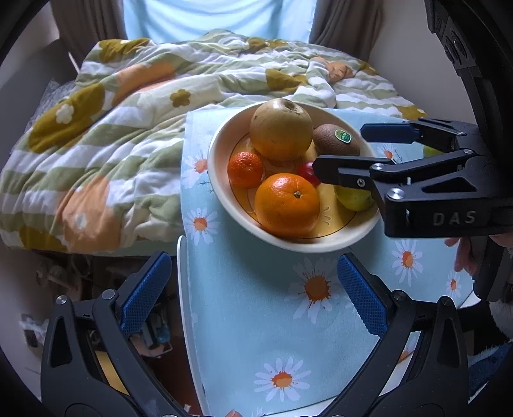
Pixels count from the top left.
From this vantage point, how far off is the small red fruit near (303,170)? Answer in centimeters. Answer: 20.3 centimeters
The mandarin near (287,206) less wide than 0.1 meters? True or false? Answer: True
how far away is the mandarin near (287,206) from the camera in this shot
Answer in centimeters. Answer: 15.1 centimeters
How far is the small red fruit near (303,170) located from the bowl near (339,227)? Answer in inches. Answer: 2.8 inches
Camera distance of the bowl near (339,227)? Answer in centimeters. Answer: 19.0 centimeters
